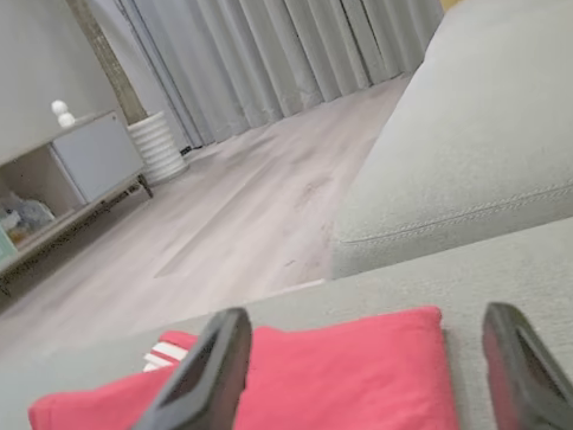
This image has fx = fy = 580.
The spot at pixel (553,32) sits 100.5 cm from the camera.
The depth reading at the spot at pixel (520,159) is 56.8 cm.
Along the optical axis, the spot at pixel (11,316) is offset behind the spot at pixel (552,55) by 136.3 cm.
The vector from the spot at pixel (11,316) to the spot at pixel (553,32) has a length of 201.7 cm.
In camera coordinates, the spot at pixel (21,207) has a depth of 269.6 cm.
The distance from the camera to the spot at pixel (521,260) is 34.5 cm.
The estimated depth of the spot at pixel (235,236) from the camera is 196.3 cm.
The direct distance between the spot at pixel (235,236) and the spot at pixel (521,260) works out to 164.8 cm.
